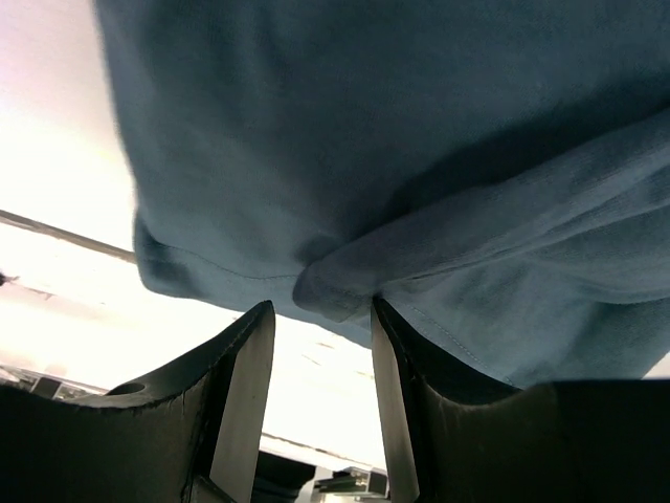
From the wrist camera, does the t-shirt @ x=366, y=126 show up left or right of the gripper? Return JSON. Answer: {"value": "right"}
